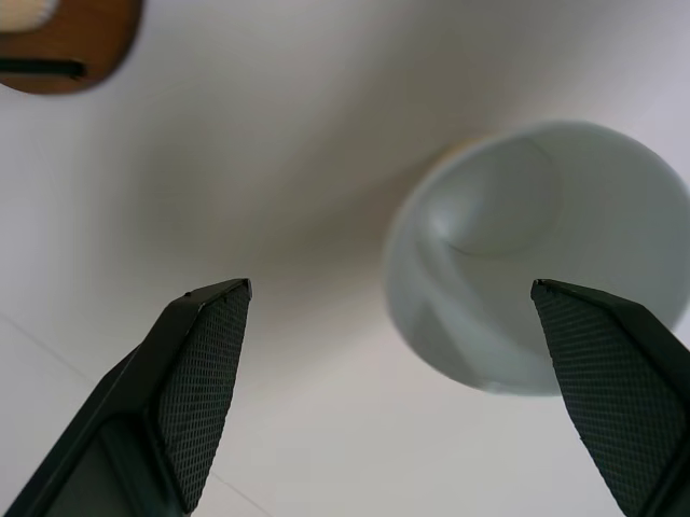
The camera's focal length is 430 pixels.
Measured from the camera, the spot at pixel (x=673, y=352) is 65 millimeters away.
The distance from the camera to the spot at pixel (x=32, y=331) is 282 millimeters.
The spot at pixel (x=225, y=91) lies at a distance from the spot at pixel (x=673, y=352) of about 196 millimeters.
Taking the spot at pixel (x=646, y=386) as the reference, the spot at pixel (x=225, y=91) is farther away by 134 millimeters.
